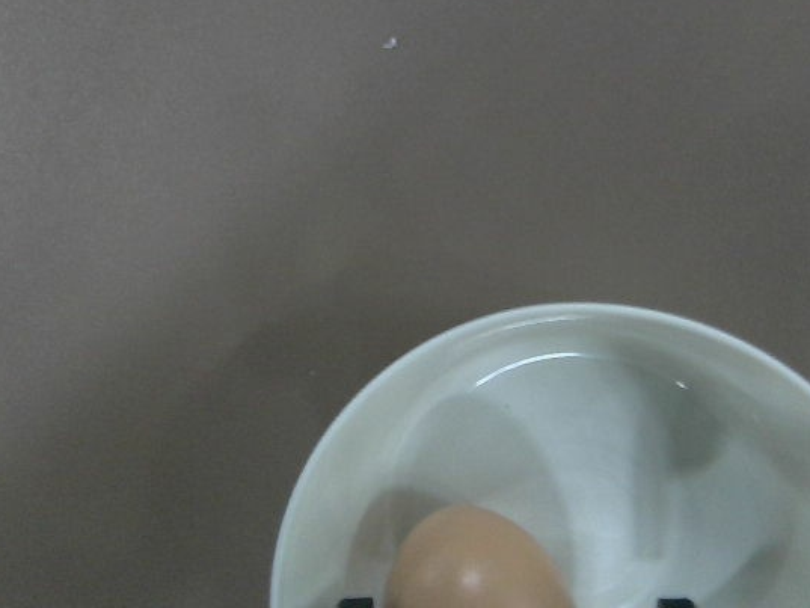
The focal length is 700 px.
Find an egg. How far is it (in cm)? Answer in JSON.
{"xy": [481, 565], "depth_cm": 15.1}
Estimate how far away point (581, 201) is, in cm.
17.0
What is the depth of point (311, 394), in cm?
17.8
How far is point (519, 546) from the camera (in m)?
0.157
